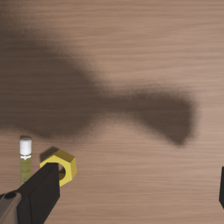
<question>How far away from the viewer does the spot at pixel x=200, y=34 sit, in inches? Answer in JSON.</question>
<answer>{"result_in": 7.0}</answer>
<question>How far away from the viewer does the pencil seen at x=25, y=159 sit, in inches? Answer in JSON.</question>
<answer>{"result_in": 8.5}</answer>
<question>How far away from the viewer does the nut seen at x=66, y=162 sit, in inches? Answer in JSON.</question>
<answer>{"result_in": 8.1}</answer>
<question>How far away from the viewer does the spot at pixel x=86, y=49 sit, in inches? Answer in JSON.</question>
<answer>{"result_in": 7.7}</answer>
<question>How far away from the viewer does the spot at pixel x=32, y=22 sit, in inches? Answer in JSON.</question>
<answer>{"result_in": 7.8}</answer>
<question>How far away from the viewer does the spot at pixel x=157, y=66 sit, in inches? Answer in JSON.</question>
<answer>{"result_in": 7.5}</answer>
